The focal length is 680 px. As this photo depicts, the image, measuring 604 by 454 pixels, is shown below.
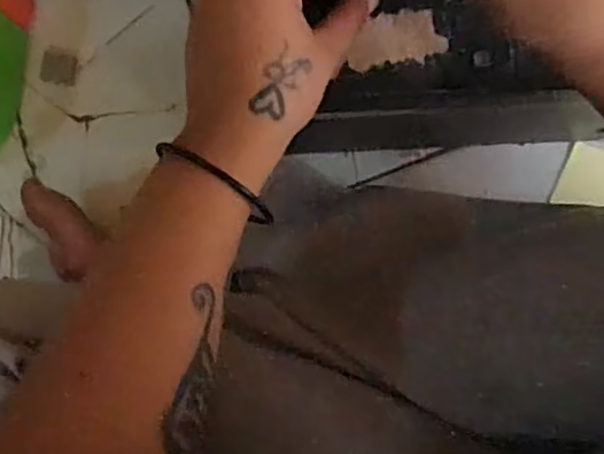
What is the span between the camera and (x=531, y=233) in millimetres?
414

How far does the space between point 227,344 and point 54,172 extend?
0.688 ft

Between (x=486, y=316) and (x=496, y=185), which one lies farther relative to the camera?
(x=496, y=185)

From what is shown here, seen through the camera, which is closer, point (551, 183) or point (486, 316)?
point (486, 316)

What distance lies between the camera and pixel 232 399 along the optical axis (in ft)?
1.19

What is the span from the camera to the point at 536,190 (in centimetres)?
49.8

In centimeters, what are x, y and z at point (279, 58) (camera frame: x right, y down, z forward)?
(-1.1, -7.1, 29.0)

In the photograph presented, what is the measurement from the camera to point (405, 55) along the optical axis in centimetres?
36.1

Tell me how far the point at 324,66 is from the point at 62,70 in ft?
0.83

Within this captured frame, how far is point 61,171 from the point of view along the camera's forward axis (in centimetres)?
48.4

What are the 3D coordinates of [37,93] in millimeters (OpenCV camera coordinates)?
(-197, -99, 480)

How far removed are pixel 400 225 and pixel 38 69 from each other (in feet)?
0.93

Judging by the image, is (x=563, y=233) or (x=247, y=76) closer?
(x=247, y=76)

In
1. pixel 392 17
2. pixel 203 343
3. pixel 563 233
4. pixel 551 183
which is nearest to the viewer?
pixel 203 343

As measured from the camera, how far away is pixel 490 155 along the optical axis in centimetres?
50.0

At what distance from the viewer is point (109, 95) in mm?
489

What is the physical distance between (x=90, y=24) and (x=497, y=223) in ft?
1.06

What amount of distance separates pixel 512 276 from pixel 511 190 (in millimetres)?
115

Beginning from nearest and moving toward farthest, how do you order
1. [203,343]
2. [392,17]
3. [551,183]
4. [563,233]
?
[203,343] → [392,17] → [563,233] → [551,183]

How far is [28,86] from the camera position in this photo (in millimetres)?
481

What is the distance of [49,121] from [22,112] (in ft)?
0.08

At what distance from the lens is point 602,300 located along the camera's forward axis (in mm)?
372

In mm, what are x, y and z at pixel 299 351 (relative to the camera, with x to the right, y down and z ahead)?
(-3, 70, 383)
